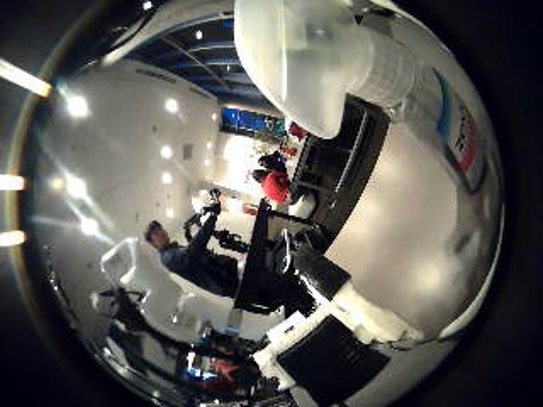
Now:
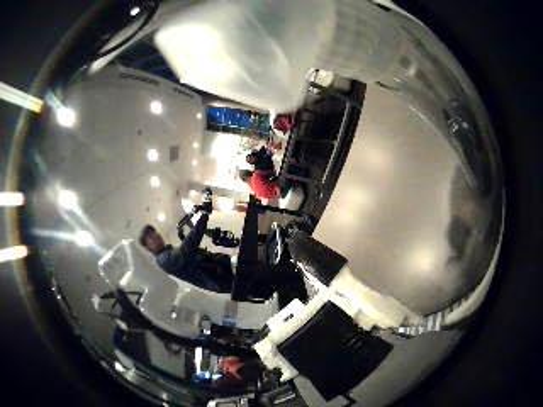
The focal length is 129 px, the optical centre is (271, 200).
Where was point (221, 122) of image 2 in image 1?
[235, 125]
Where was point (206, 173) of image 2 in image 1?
[218, 174]
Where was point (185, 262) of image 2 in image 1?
[190, 261]
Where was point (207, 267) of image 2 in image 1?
[212, 268]
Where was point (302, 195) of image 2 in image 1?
[314, 203]
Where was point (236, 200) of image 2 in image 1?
[246, 203]
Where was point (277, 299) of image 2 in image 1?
[283, 312]
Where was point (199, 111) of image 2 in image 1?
[214, 112]
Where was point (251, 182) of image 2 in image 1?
[263, 186]
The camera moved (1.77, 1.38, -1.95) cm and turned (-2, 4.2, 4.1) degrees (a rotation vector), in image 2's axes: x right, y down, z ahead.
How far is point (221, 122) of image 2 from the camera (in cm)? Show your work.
In image 1: (235, 125)
Lens distortion: too large to triangulate
Depth by eye ≈ 531.3 cm
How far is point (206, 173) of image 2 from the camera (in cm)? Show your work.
In image 1: (218, 174)
Lens distortion: small
Without the rotation = (218, 174) rotated by (2, -4.2, -4.1) degrees = (204, 173)
Disparity in x = 204 - 206 = -2 px, too small to triangulate
Depth by eye ≈ 597.0 cm
